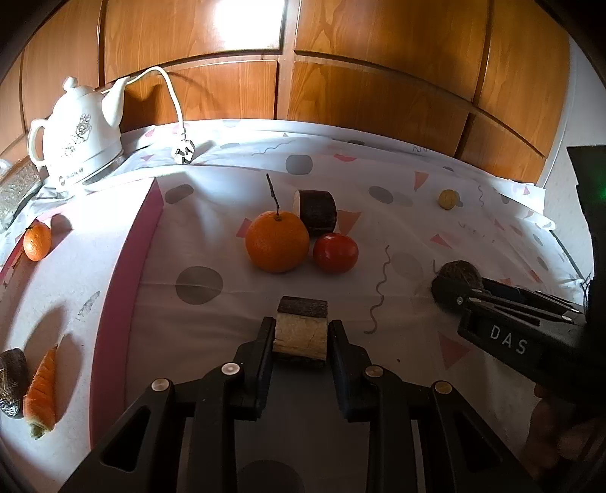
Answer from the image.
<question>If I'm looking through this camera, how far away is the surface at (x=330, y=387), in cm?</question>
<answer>10</answer>
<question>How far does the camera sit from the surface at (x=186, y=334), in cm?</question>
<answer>11</answer>
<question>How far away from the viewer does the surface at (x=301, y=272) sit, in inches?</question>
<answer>6</answer>
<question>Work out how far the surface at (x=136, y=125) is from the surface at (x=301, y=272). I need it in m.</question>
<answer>0.45</answer>
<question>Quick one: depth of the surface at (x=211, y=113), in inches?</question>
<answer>13</answer>
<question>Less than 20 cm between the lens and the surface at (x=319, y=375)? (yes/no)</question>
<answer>yes</answer>
